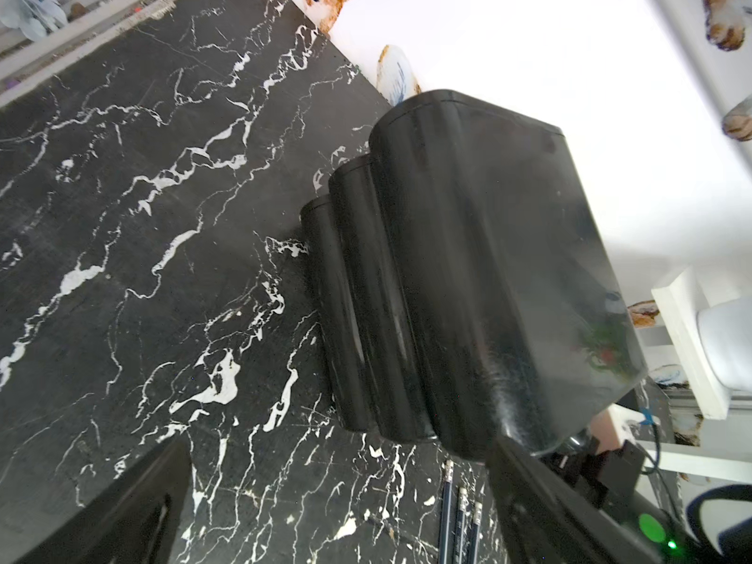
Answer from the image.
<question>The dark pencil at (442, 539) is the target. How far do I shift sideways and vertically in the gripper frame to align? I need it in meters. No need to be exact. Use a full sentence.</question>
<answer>The gripper should go 0.10 m to the right and 0.27 m down.</answer>
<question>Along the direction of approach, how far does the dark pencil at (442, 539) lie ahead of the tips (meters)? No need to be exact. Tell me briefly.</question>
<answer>I'd say 0.11 m.</answer>
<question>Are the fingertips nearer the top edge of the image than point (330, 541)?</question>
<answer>Yes.</answer>
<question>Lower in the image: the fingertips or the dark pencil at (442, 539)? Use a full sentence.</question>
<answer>The dark pencil at (442, 539) is lower in the image.</answer>
